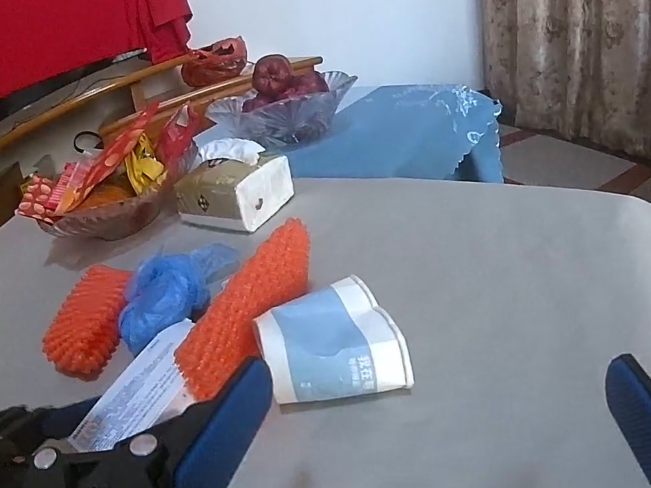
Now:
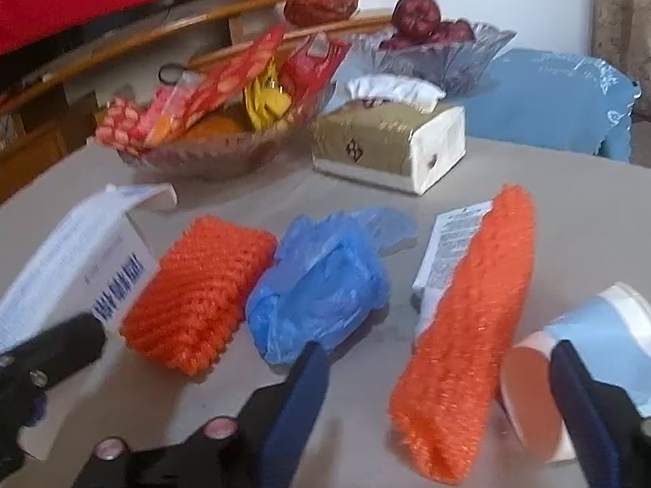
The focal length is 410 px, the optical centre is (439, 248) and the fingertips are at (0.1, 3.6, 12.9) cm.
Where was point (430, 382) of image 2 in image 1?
[196, 345]
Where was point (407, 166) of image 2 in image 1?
[237, 211]
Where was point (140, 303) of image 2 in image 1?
[53, 329]
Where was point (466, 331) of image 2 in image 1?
[226, 316]
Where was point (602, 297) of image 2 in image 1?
[331, 286]
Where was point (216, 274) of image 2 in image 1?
[99, 302]
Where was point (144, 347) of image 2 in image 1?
[57, 357]
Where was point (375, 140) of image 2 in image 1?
[214, 193]
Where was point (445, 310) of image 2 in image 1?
[216, 305]
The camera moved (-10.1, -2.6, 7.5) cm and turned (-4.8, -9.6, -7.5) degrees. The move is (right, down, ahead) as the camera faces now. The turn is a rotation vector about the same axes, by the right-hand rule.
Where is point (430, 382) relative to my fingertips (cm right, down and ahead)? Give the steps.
Match in image 1: (196, 345)
Lens distortion: too large to triangulate
Depth by eye: about 13.9 cm
Right of the camera: about -0.3 cm
Down from the camera: about 4.7 cm
Offset = (right, down, depth) - fingertips = (-0.3, 4.7, 13.9) - (0.1, 3.6, 12.9) = (-0.4, 1.1, 1.0) cm
Between the fingers? maybe
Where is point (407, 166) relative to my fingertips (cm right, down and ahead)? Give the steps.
Match in image 1: (237, 211)
Lens distortion: too large to triangulate
Depth by eye: about 31.4 cm
Right of the camera = (x - centre x) * depth / focal length = (407 - 439) * 31.4 / 410 = -2.5 cm
Down from the camera = (y - centre y) * depth / focal length = (166 - 248) * 31.4 / 410 = -6.3 cm
Offset = (right, down, depth) - fingertips = (-2.5, -6.3, 31.4) - (0.1, 3.6, 12.9) = (-2.6, -9.9, 18.5) cm
Between the fingers? no
